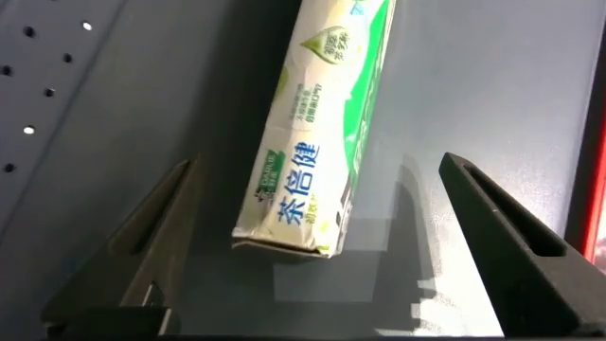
Which is farther away in this picture, the spot at pixel (x=186, y=115) or the spot at pixel (x=514, y=98)? Answer in a sentence.
Between the spot at pixel (x=514, y=98) and the spot at pixel (x=186, y=115), the one that lies farther from the camera is the spot at pixel (x=186, y=115).

Tell me the distance from the viewpoint to the spot at pixel (x=292, y=298). Answer in a sentence.
The distance between the lens and the spot at pixel (x=292, y=298) is 0.153 meters.

the spot at pixel (x=270, y=152) vs the spot at pixel (x=432, y=102), which is further away
Answer in a sentence.
Ranking the spot at pixel (x=270, y=152) and the spot at pixel (x=432, y=102) by depth, the farther comes out as the spot at pixel (x=432, y=102).

Work out whether the spot at pixel (x=212, y=182) or the spot at pixel (x=470, y=301) is the more distant one. Answer in a sentence.
Between the spot at pixel (x=212, y=182) and the spot at pixel (x=470, y=301), the object deeper in the scene is the spot at pixel (x=212, y=182).

